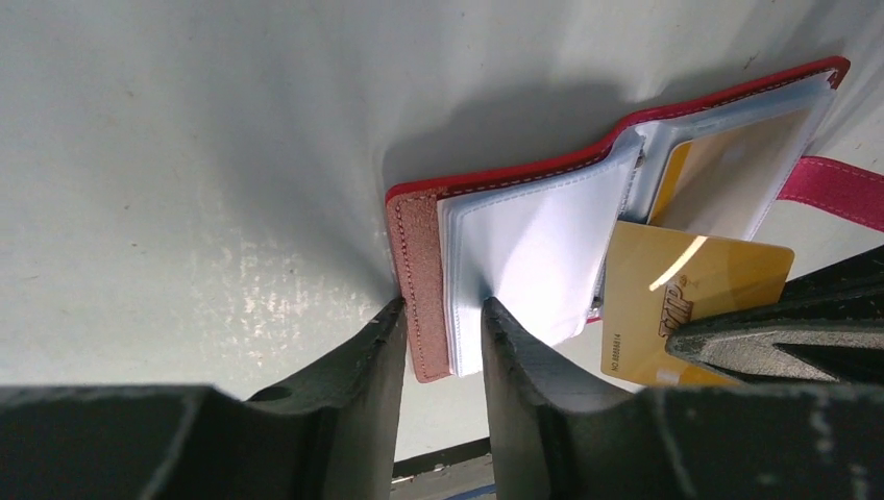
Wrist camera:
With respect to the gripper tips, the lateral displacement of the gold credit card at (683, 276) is 84 mm to the right.
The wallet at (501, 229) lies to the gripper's right.
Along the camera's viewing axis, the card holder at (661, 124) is 131 mm out.
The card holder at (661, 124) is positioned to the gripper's right.
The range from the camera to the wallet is 129 mm.
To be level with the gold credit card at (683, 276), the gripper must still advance 11 mm.
